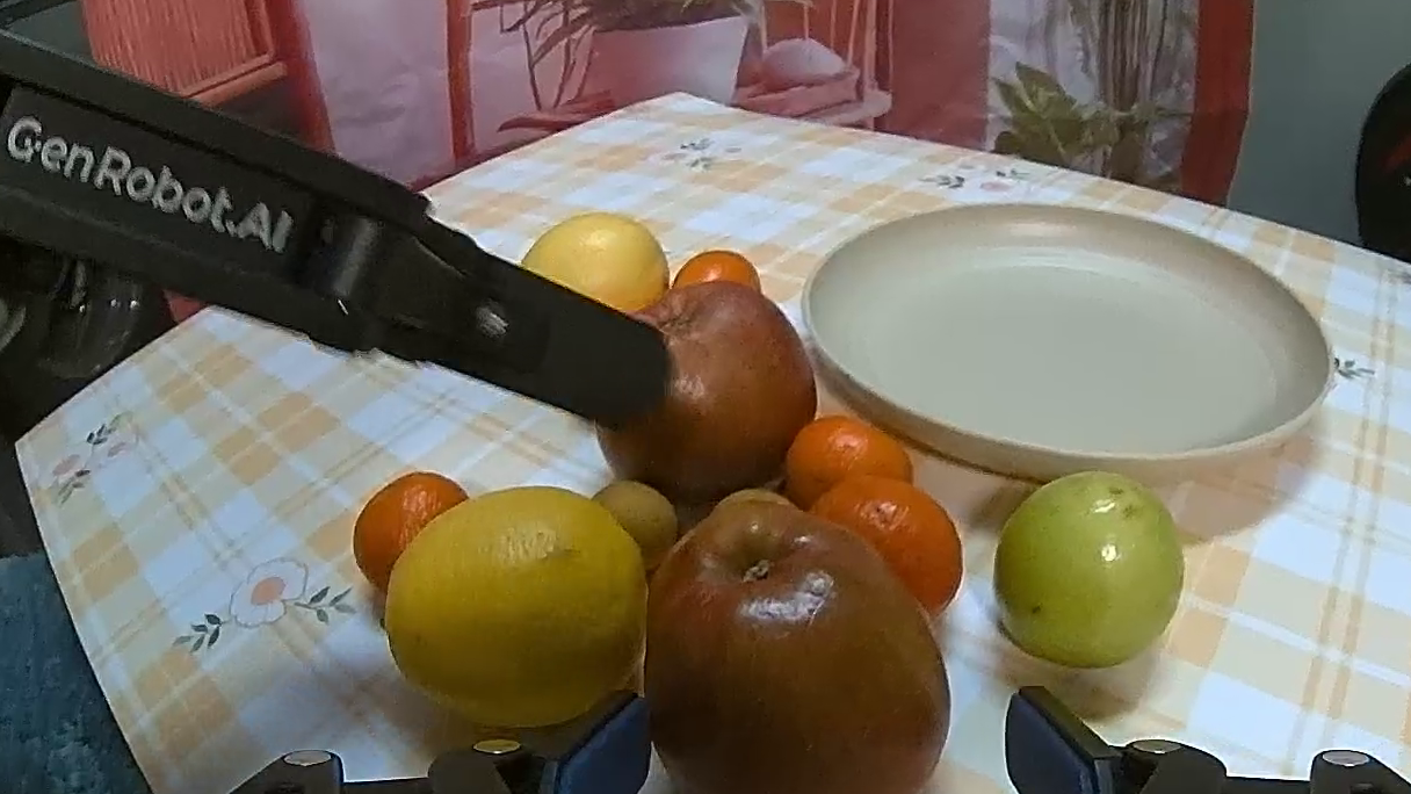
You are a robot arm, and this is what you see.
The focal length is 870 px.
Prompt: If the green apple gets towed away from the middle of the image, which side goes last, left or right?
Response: Left.

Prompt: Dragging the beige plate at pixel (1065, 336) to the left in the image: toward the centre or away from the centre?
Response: Toward the centre.

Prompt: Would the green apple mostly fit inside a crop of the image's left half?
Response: No.

